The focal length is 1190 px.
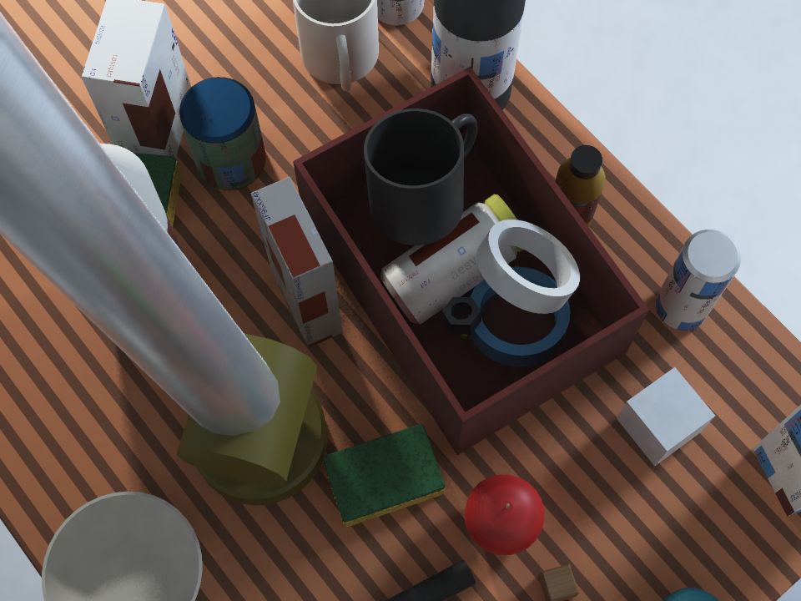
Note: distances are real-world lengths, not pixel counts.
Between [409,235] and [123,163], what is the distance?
0.282 metres

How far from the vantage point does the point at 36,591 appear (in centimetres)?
182.1

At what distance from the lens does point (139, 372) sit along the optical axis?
46.55 inches

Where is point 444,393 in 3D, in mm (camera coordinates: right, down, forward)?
(39, 82, 1050)

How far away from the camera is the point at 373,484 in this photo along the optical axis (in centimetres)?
111.0

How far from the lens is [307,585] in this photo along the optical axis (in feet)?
3.629

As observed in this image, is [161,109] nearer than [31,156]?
No

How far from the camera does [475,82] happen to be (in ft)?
3.819

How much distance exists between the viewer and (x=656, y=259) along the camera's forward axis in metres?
1.225

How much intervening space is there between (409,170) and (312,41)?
18.4 cm

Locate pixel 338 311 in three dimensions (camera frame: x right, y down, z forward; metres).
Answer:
(-0.059, 0.011, 1.140)

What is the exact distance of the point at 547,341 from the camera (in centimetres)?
114.2

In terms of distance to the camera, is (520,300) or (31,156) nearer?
(31,156)

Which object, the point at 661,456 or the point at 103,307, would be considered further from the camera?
the point at 661,456

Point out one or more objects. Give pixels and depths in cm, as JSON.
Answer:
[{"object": "nut", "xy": [459, 307], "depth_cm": 115.2}]

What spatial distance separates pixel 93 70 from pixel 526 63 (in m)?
1.186

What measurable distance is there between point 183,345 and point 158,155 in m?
0.441

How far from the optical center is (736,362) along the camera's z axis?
1.184 metres
